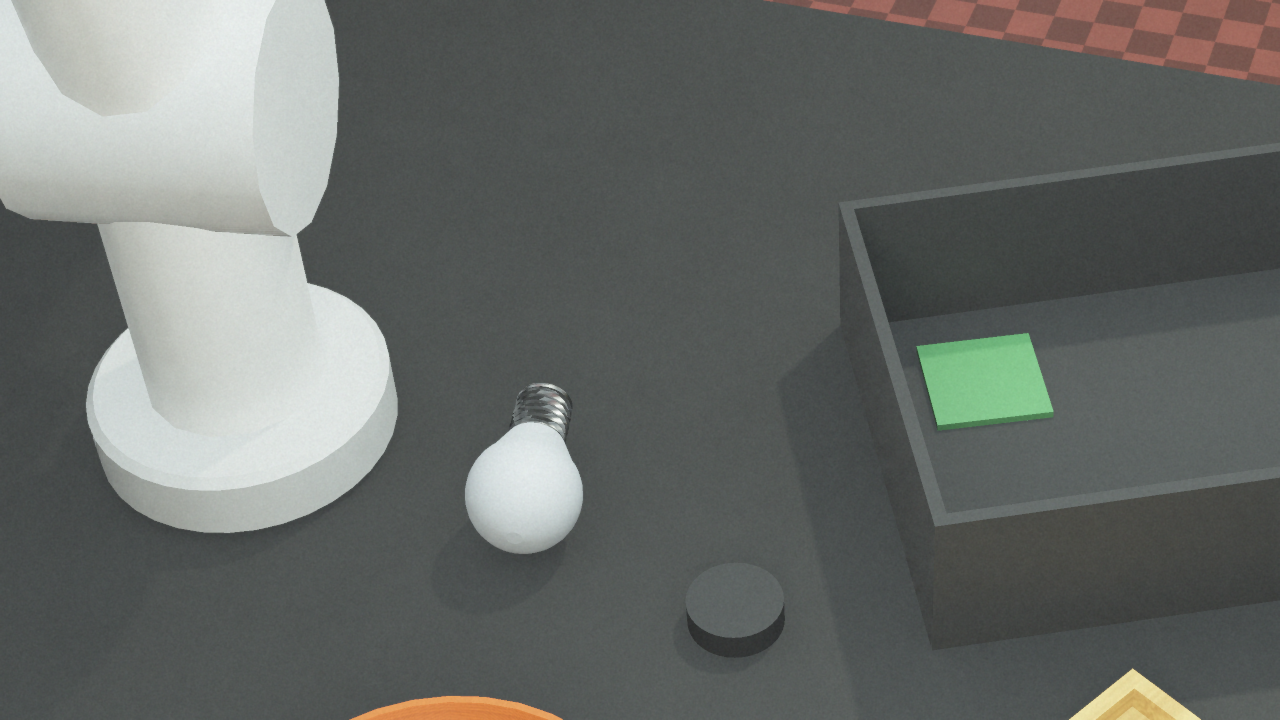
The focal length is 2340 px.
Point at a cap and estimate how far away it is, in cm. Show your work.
Location: (735, 610)
Endpoints: (686, 610), (784, 610)
Apparent size = 784 − 686 = 98 px
Real size ≈ 4.0 cm
Depth = focal length × real size / apparent size = 2340 × 4.0 / 98 = 95.5 cm
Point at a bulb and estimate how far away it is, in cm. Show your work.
Location: (527, 477)
Endpoints: (492, 445), (581, 501)
Apparent size = √((581 − 492)² + (501 − 445)²) = 105 px
Real size ≈ 4.4 cm
Depth = focal length × real size / apparent size = 2340 × 4.4 / 105 = 98.1 cm
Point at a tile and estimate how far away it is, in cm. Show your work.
Location: (984, 382)
Endpoints: (926, 388), (1041, 375)
Apparent size = √((1041 − 926)² + (388 − 375)²) = 116 px
Real size ≈ 5.2 cm
Depth = focal length × real size / apparent size = 2340 × 5.2 / 116 = 104.9 cm
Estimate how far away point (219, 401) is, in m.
1.01
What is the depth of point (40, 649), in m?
0.99
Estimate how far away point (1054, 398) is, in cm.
105.5
